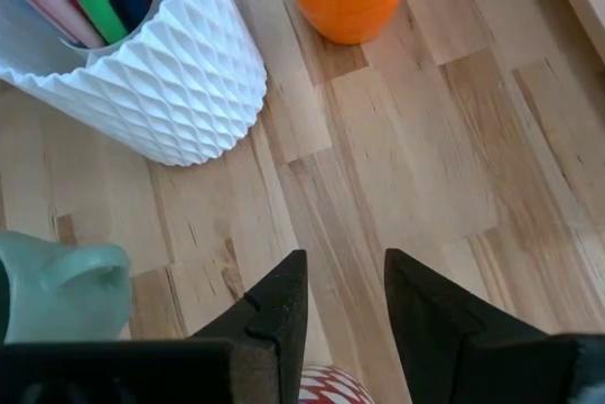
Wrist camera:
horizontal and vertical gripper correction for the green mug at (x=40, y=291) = Left 15 cm / down 5 cm
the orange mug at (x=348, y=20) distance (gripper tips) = 19 cm
